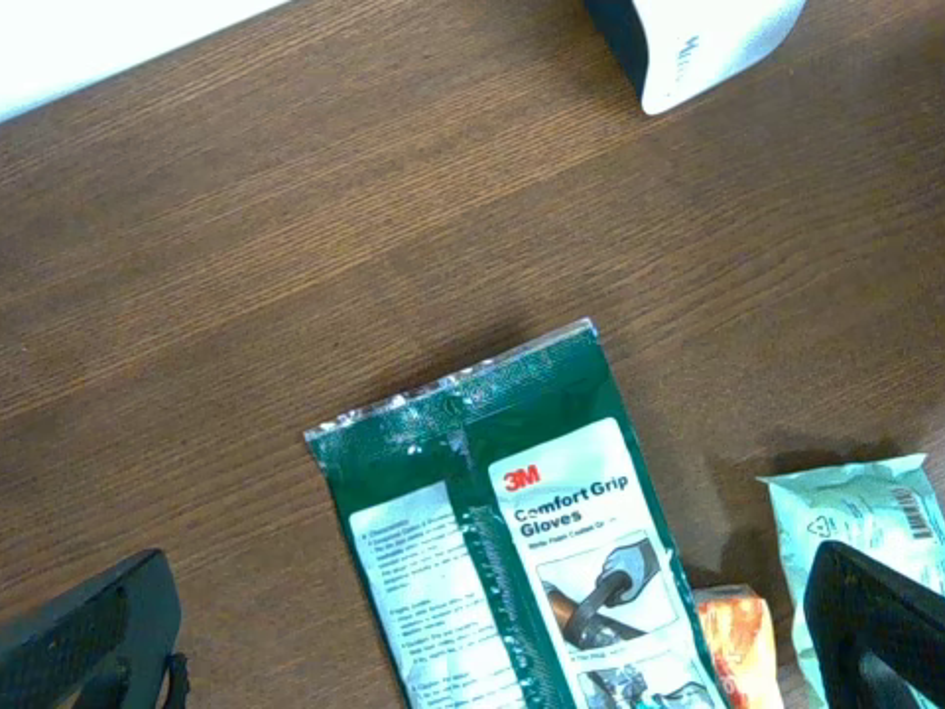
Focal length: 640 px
Is the pack seen at [518, 564] on the gripper's right or left side? Relative to the end effector, the pack seen at [518, 564] falls on the right.
If the hand keeps moving straight where it points, how far until the fingertips are level with the pack seen at [518, 564] in millimetres? Along the tool axis, the pack seen at [518, 564] sits beyond the tool tip by 135 millimetres.
